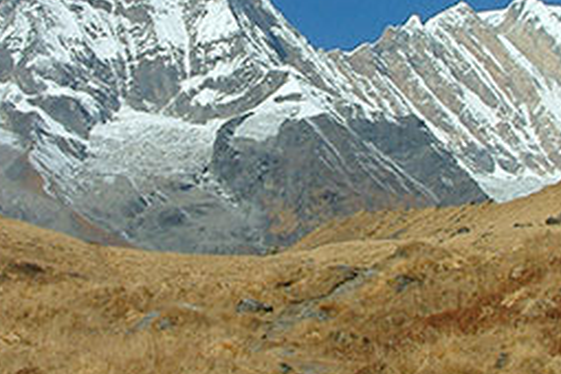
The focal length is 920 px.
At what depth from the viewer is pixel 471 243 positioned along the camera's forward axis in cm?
4202

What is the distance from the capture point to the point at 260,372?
1582 centimetres

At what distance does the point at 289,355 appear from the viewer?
20.2 m

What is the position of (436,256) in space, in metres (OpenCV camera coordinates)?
(4.91, 2.18, 28.82)

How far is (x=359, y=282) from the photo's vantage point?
96.3 feet

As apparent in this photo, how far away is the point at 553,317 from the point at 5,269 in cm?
3497

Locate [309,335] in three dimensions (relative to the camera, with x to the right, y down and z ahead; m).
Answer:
(0.70, 3.59, 22.29)

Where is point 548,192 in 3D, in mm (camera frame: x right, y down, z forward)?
(22602, 466, 76943)

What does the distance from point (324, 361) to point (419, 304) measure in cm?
434

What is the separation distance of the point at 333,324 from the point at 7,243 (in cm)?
3584

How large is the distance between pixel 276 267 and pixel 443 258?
16548mm

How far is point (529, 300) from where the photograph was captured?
18218 millimetres

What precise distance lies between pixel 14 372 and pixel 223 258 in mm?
45859

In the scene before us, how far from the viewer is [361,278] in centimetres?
2993

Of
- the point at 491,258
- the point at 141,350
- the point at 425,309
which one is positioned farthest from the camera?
the point at 491,258

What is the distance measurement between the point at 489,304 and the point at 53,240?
160ft

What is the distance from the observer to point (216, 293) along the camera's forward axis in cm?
3102

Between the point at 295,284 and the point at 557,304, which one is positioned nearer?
the point at 557,304

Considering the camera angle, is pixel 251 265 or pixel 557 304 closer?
pixel 557 304

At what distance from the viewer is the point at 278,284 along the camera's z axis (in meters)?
31.9

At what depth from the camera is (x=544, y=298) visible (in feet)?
57.8

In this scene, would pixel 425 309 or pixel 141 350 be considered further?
pixel 425 309

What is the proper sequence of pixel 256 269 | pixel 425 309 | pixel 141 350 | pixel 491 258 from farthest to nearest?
pixel 256 269 → pixel 491 258 → pixel 425 309 → pixel 141 350
